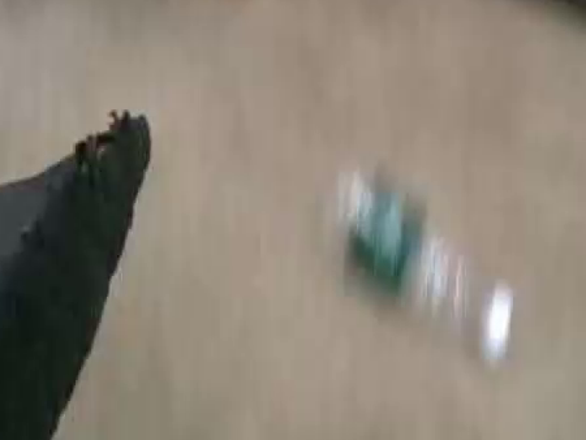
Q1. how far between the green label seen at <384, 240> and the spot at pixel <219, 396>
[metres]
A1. I'd say 0.170 m.

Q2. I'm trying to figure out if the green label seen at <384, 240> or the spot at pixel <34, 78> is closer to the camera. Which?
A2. That would be the green label seen at <384, 240>.

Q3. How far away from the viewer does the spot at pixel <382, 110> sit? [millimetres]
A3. I'd say 750 mm.

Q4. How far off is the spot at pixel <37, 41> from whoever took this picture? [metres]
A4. About 0.713 m from the camera.

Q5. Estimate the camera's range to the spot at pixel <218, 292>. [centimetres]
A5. 56.2 cm, roughly.

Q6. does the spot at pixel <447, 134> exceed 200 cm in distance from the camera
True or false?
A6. False

